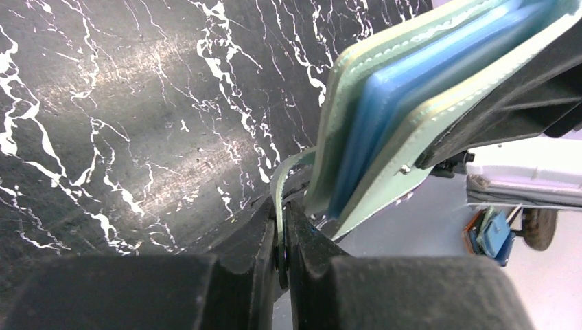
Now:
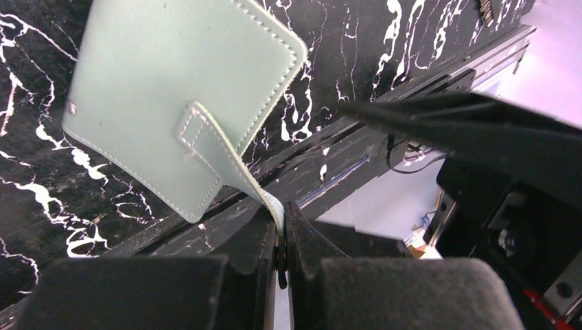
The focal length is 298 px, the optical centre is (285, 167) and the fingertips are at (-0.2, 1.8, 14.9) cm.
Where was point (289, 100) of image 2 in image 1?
[259, 152]
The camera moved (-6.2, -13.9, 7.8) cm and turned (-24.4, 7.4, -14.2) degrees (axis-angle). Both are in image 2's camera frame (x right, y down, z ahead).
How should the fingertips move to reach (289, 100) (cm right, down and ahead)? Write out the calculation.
Match in image 1: (259, 152)
Lens distortion: small
Corrected for the turn = (259, 152) rotated by (24.4, -7.4, 14.2) degrees = (236, 0)
Parallax in y = 0 - 100 = -100 px
Pixels from centre = 0 - 167 = -167 px
Depth = (focal length · move down - pixels from centre · move ahead) / parallax = (298 · (-13.9) - (-167) · 7.8) / (-100) = (-4142.2 - (-1302.6)) / (-100) = -2839.6 / (-100) = 28.4 cm
Right of the camera = (x - centre x) · depth / focal length = (289 - 285) · 28.4 / 298 = 0.4 cm
Down from the camera = (y - centre y) · depth / focal length = (100 - 167) · 28.4 / 298 = -6.4 cm
Offset = (right, down, depth) - fingertips = (0.4, -6.4, 28.4) - (-0.2, 1.8, 14.9) = (0.6, -8.2, 13.5) cm
Between the fingers? no
